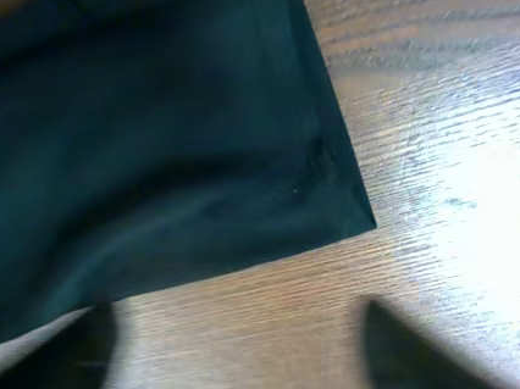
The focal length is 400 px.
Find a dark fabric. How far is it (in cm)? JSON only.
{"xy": [103, 156], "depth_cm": 16.0}
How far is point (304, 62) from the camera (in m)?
0.140
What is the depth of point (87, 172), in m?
0.164
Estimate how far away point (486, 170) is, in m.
0.152
